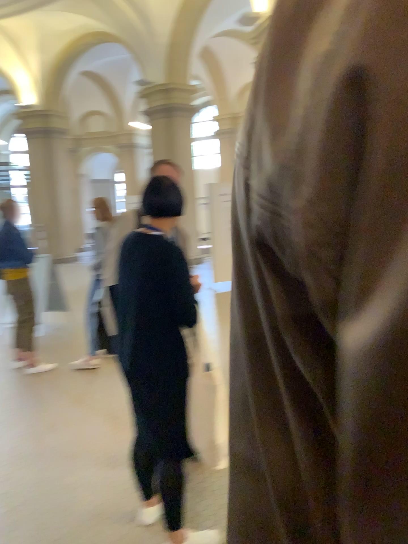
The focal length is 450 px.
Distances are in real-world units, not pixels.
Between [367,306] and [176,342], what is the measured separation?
1.70 meters

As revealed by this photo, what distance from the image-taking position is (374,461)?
159mm

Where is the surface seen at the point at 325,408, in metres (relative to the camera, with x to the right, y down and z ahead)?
(0.05, 0.06, 0.19)

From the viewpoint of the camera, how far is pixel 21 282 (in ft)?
14.2

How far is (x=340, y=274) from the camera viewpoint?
179 mm

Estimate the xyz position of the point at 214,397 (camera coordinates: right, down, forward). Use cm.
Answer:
(4, 52, 186)

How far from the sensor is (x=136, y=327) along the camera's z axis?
184 cm

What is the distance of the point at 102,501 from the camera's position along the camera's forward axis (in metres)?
2.34

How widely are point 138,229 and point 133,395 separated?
0.71m

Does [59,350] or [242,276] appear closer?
[242,276]

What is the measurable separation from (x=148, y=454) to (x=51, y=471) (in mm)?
981

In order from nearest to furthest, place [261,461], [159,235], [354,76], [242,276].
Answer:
[354,76] → [242,276] → [261,461] → [159,235]

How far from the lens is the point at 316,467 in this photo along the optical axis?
207 mm

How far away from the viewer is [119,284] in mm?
1919

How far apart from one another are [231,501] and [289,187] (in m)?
0.23

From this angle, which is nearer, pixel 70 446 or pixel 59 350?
pixel 70 446

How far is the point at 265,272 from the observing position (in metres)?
0.19

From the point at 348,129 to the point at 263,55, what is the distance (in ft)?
0.22

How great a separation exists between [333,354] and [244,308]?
0.30ft

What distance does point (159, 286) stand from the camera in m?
1.77

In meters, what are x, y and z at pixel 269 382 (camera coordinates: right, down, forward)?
(0.03, 0.06, 0.24)

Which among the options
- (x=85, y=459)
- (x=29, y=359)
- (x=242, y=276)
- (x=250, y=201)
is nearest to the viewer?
(x=250, y=201)

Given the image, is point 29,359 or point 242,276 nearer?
point 242,276
